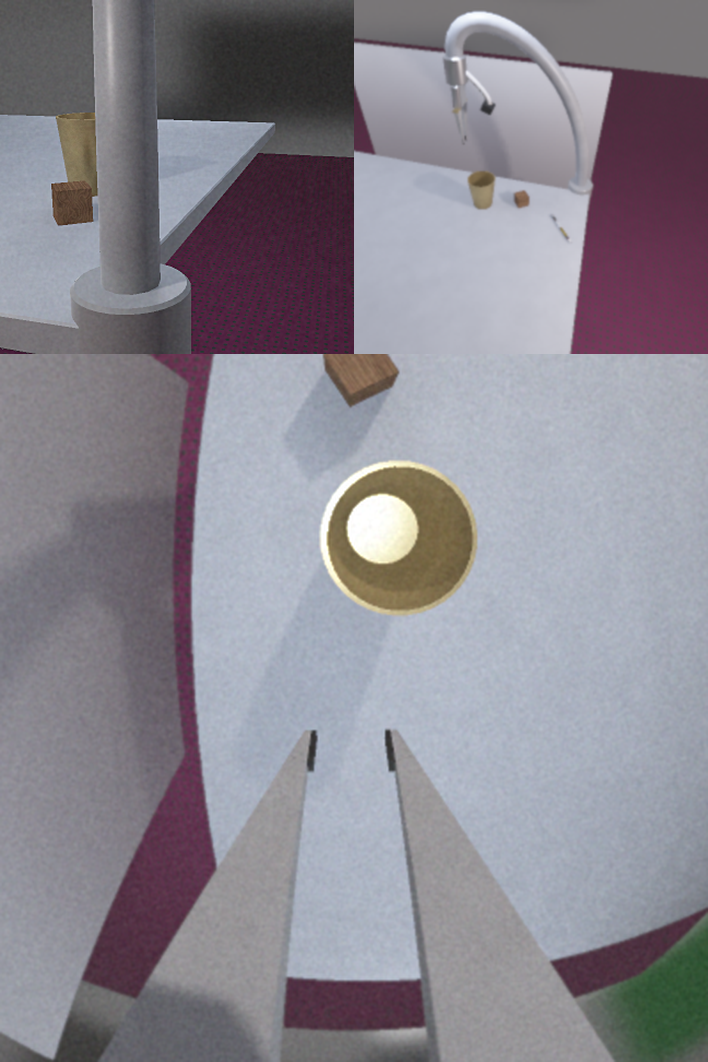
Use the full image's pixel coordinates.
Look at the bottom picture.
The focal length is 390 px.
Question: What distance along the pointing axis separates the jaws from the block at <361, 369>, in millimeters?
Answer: 183 mm.

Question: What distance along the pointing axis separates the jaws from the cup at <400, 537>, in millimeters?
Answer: 216 mm.

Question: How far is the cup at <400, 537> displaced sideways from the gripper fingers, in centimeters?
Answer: I'd say 4.1 cm right.

